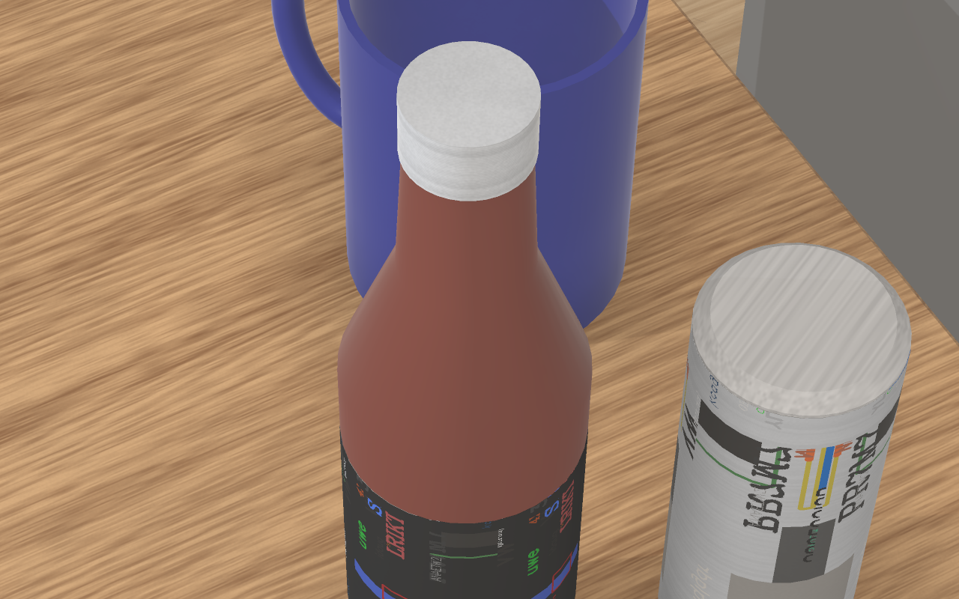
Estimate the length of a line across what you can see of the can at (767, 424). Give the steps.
Physical span ≈ 5.2 cm
Edge pixels: (680, 414), (889, 440)
Apparent span = √((889 - 680)² + (440 - 414)²) = 211 px
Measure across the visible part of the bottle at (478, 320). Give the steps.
Physical span ≈ 5.3 cm
Edge pixels: (351, 320), (578, 320)
Apparent span = 578 - 351 = 227 px
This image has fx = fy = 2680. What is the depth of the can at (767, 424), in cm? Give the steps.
Distance from the camera = focal length · physical span / apparent span = 2680 · 5.2 / 211 = 66.0 cm
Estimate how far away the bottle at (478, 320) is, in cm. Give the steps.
Distance from the camera = focal length · physical span / apparent span = 2680 · 5.3 / 227 = 62.6 cm
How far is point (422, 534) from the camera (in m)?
0.64
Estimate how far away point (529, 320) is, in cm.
59.7
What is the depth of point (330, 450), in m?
0.78
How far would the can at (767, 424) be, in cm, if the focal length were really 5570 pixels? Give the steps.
Distance from the camera = focal length · physical span / apparent span = 5570 · 5.2 / 211 = 137.3 cm
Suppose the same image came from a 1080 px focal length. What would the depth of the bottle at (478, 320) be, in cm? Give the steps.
Distance from the camera = focal length · physical span / apparent span = 1080 · 5.3 / 227 = 25.2 cm
